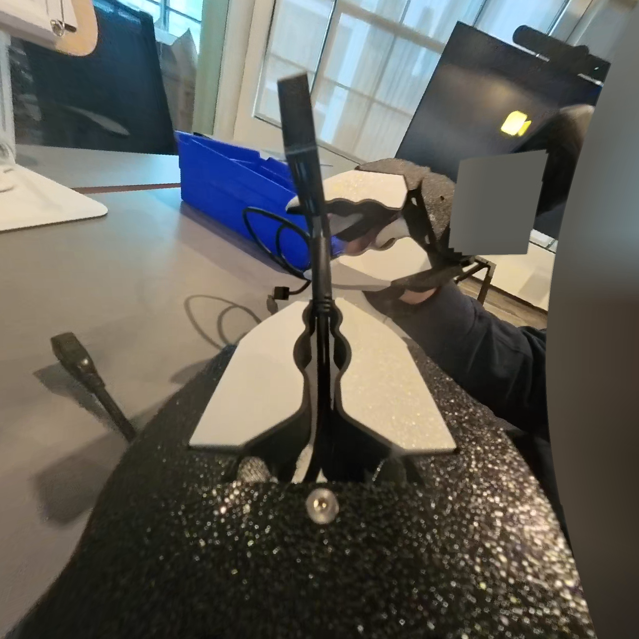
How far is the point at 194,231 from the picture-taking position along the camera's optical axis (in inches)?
15.69

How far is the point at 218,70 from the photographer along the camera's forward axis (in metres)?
3.355

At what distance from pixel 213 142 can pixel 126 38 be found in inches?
37.62

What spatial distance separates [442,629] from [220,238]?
44.8 cm

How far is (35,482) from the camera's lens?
12.8cm

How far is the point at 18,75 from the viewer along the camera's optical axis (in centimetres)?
187.2

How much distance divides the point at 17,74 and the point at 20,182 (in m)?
2.794

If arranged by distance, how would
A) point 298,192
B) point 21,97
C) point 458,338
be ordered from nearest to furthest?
point 298,192
point 458,338
point 21,97

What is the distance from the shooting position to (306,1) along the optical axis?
10.267 feet

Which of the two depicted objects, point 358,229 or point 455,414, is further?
point 358,229

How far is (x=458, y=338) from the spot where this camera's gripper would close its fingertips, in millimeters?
249

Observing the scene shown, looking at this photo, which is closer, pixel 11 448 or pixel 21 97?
pixel 11 448

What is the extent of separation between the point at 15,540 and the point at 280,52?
4.797m

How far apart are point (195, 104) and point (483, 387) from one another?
4575 millimetres

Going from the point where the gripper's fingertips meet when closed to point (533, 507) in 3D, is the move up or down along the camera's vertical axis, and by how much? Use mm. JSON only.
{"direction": "down", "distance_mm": 46}

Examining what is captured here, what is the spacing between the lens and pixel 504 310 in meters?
3.321

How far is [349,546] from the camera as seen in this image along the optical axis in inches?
1.76

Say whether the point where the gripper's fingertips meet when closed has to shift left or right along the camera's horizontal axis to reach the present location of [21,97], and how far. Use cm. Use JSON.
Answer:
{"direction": "left", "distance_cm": 228.9}

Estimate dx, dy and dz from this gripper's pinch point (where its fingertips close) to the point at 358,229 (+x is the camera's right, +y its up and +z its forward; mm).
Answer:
(30, 61, 67)

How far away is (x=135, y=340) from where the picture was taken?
0.694 ft

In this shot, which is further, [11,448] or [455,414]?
[11,448]

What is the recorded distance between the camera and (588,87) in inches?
75.98

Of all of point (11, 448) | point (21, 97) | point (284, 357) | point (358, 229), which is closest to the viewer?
point (284, 357)

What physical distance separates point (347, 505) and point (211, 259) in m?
0.356

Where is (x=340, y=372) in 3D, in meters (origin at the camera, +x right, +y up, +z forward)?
(0.007, -0.019, 0.094)

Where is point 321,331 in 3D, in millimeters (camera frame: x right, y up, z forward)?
(1, -6, 120)

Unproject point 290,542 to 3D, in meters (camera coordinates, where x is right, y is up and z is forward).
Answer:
(-0.005, -0.038, 0.045)
